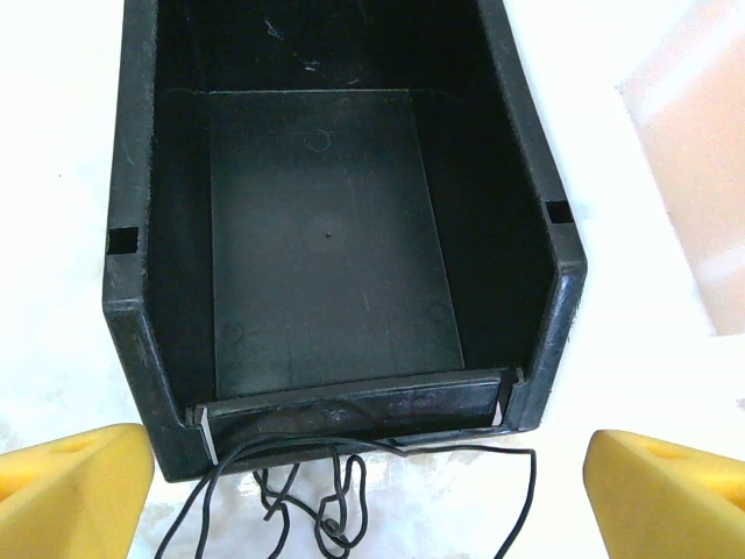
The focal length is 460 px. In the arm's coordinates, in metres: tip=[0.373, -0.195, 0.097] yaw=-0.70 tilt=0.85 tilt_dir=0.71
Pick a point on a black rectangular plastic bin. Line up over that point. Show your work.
Black rectangular plastic bin: pixel (345, 253)
Where the gripper would land: (338, 456)
Error right in the picture ≈ 0.003 m
Error up in the picture ≈ 0.081 m
Picture right, in the arm's axes = (cos(yaw), sin(yaw)) = (cos(-0.70), sin(-0.70)) = (0.765, -0.644)
Picture up, in the arm's axes = (-sin(yaw), cos(yaw)) = (0.644, 0.765)
Move = error right × picture right + error up × picture up = 0.003 × (0.765, -0.644) + 0.081 × (0.644, 0.765) = (0.054, 0.060) m
Target = tip + move = (0.373, -0.195) + (0.054, 0.060) = (0.427, -0.135) m
Length of the move = √(0.054² + 0.060²) = 0.081 m
Lined up to begin with (within 0.02 m)? 0.081 ≥ 0.02, so no
